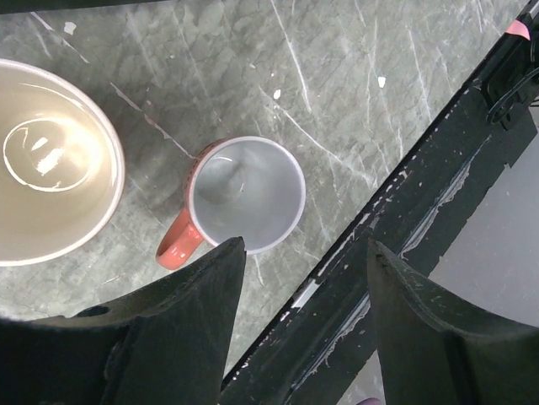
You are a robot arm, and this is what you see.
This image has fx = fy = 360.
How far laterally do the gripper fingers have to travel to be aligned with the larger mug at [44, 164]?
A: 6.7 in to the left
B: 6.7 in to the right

A

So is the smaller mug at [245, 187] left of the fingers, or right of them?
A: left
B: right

A

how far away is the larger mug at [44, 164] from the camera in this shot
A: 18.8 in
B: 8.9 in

B

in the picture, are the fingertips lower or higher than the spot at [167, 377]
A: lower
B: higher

B

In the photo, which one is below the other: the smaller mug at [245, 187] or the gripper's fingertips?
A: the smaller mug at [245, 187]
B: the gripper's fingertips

B

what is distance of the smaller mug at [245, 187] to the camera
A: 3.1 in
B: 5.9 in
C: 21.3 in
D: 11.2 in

D

